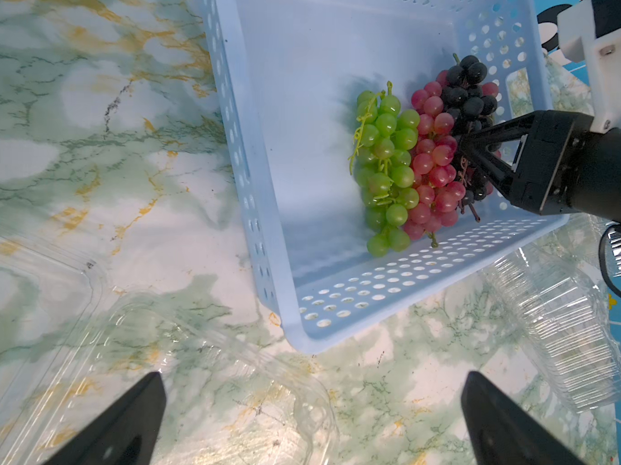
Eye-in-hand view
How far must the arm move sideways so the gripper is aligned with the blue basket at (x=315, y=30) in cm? Just about 0.7 cm to the right.
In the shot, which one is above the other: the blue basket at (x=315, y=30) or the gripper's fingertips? The blue basket at (x=315, y=30) appears above the gripper's fingertips in the shot.
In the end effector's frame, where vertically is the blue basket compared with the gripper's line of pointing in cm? Move 10.4 cm up.
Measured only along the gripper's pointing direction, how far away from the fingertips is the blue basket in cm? 25.3 cm forward.
